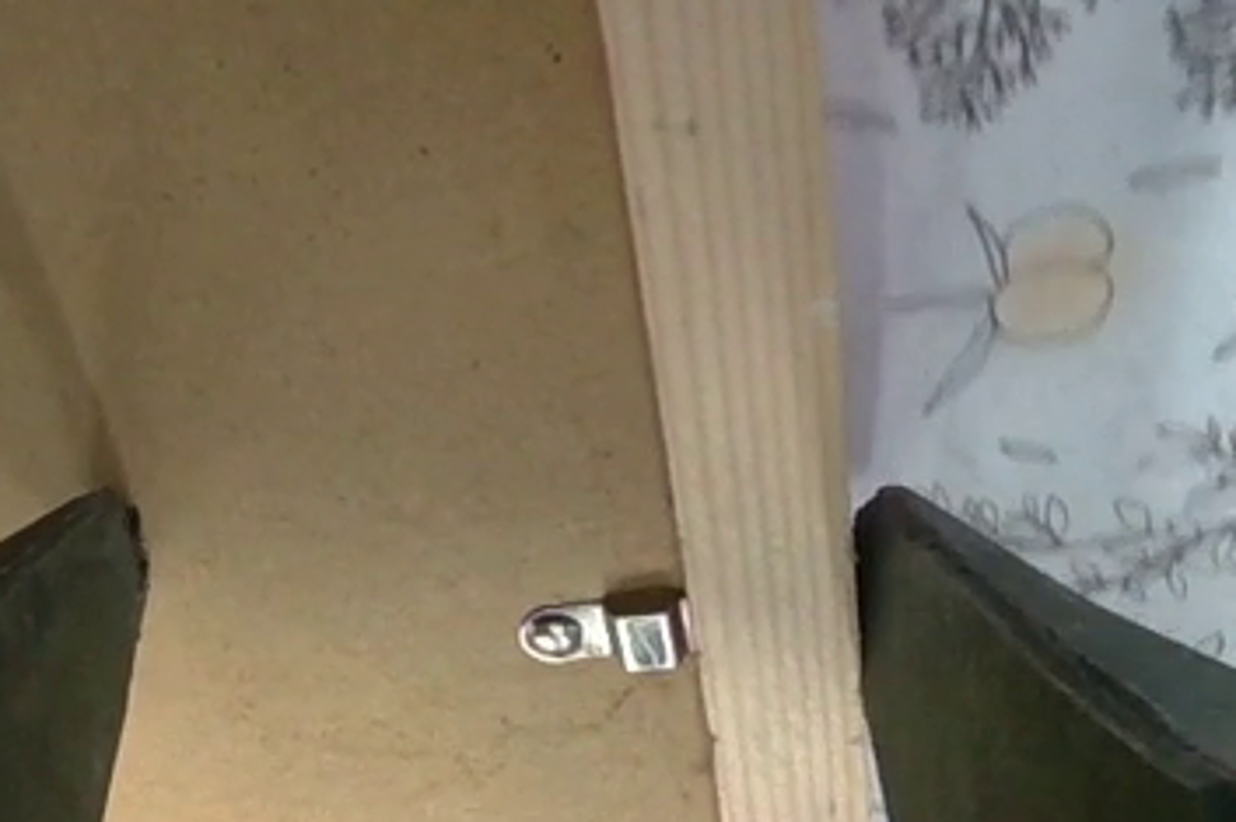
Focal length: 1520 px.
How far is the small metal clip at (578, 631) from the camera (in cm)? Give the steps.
Actual span: about 1.8 cm
Opposite edges: (519, 631), (688, 631)
Apparent span = 688 - 519 = 169 px
Distance = focal length * actual span / apparent span = 1520 * 1.8 / 169 = 16.2 cm
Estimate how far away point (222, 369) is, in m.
0.142
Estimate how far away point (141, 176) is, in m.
0.131
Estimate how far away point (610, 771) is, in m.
0.170
